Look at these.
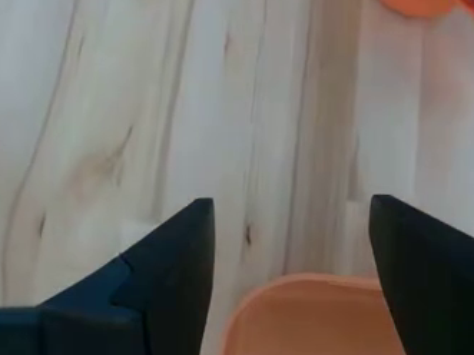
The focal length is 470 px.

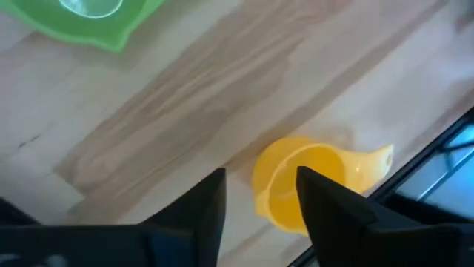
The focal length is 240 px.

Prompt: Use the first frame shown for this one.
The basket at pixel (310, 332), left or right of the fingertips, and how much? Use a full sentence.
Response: Centering the tool tip on the basket at pixel (310, 332) calls for a sideways translation of 1.0 inches right.

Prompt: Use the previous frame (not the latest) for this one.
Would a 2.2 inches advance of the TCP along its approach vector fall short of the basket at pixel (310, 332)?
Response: yes

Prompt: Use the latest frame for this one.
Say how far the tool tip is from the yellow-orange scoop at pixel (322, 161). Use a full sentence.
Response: The gap from the gripper tips to the yellow-orange scoop at pixel (322, 161) is around 3.8 inches.

